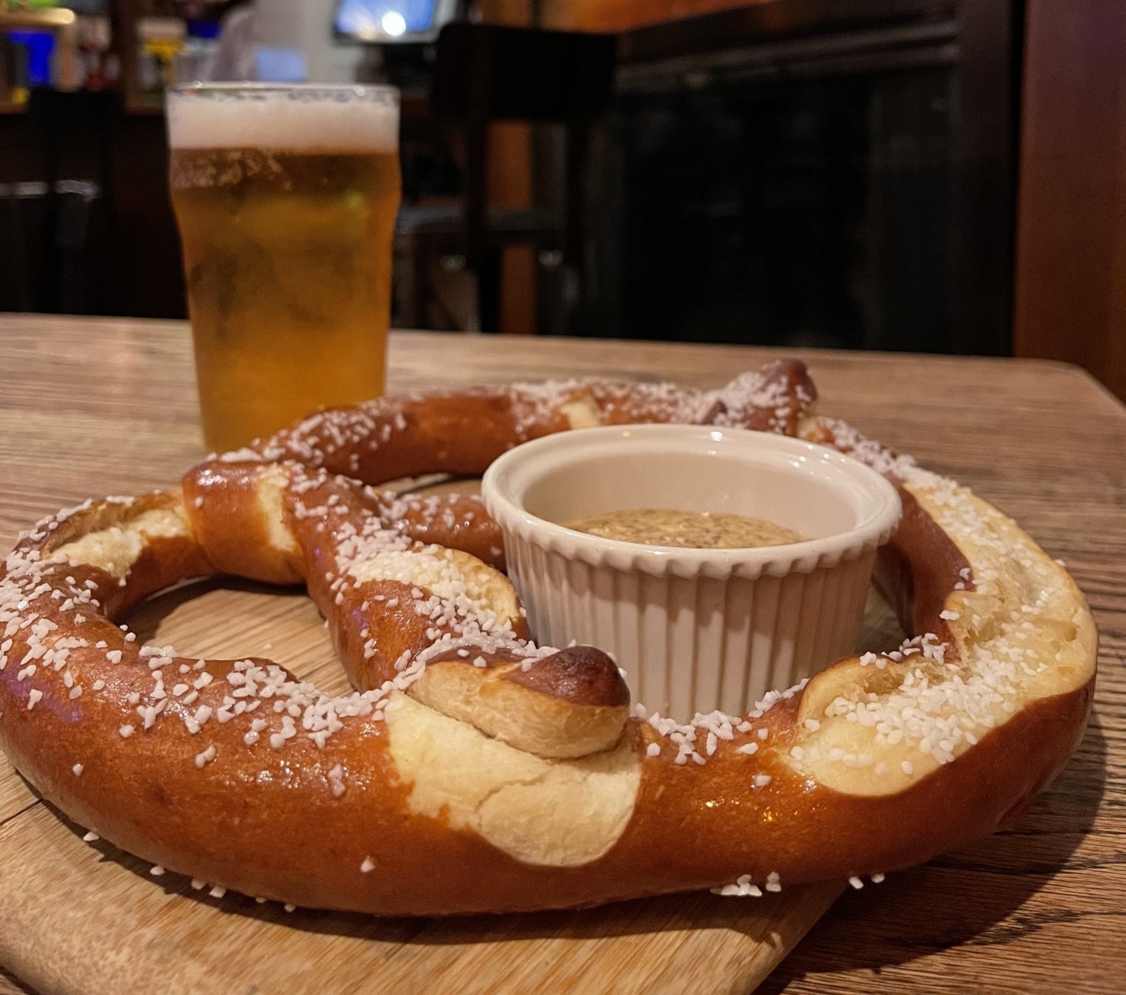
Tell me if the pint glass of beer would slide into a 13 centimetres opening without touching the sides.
Yep

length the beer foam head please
7.6 centimetres

